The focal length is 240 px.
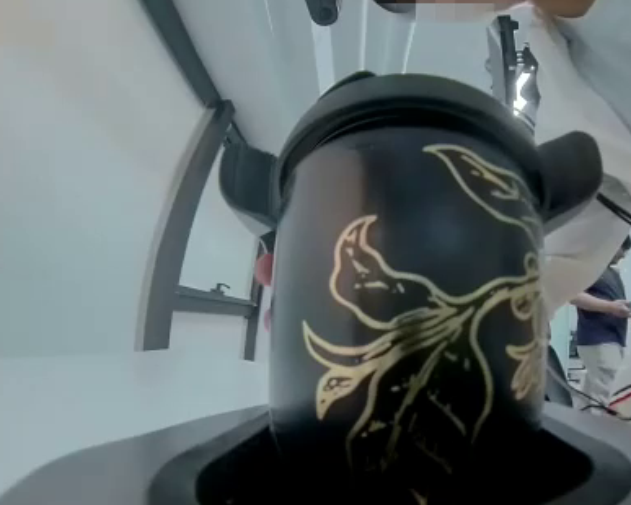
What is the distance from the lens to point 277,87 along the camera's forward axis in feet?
3.369

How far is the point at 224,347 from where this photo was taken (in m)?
1.472

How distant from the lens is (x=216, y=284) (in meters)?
1.406

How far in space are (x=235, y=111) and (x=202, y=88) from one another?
8.19 inches

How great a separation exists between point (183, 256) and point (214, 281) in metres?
0.357

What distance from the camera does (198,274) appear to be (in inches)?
49.19

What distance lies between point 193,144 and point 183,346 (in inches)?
35.08

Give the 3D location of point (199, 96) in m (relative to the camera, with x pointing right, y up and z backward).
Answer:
(-0.547, 0.685, -1.051)

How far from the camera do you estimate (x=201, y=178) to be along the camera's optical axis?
1.122 meters

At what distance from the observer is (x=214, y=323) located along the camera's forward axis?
1372 mm

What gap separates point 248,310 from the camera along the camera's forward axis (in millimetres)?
1747

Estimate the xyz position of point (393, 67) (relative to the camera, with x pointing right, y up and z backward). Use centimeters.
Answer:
(29.4, 86.1, -97.1)

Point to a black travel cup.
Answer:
(410,399)

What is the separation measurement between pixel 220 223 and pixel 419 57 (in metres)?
1.283

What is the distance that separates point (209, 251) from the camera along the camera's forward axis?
4.343 feet
